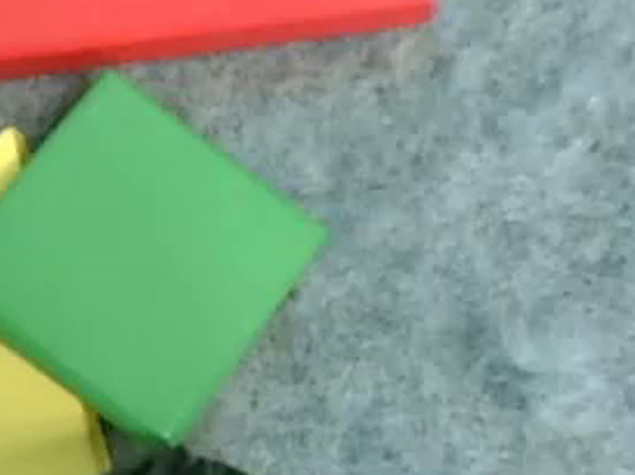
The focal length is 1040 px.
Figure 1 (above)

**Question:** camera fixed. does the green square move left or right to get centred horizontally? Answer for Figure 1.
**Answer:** right

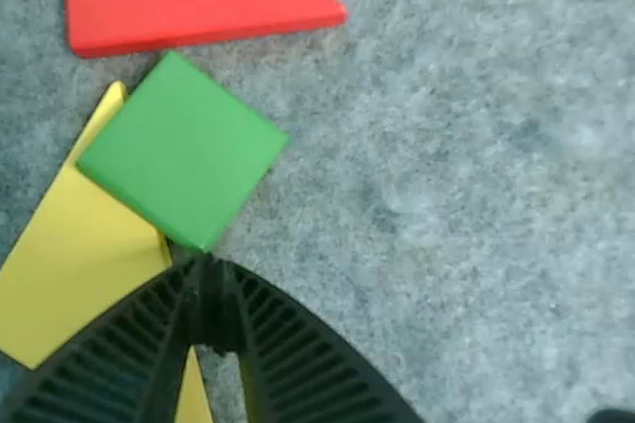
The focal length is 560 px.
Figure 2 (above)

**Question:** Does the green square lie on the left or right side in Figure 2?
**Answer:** left

